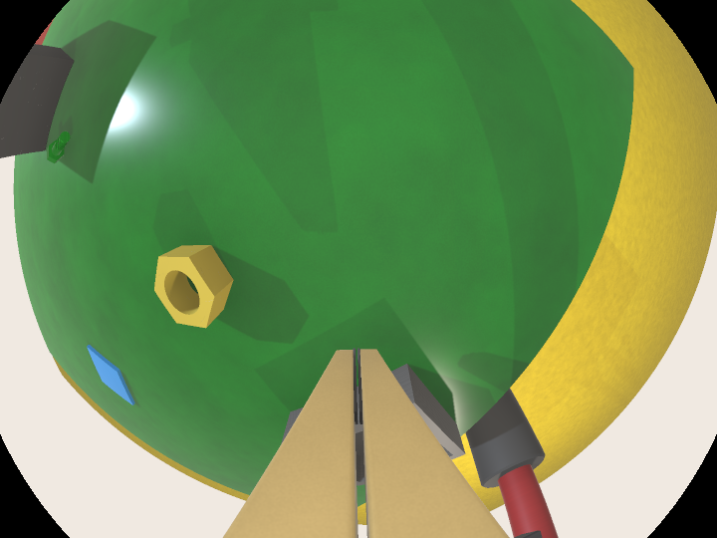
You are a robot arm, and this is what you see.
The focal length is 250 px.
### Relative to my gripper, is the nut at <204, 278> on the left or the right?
left

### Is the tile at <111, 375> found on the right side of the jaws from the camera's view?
no

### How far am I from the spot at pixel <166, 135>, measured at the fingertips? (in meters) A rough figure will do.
roughly 0.15 meters

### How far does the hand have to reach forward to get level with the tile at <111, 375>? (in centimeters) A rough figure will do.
roughly 3 centimeters

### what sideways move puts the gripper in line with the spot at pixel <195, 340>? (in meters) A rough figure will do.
left 0.11 meters

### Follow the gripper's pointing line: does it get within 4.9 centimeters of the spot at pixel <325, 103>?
no

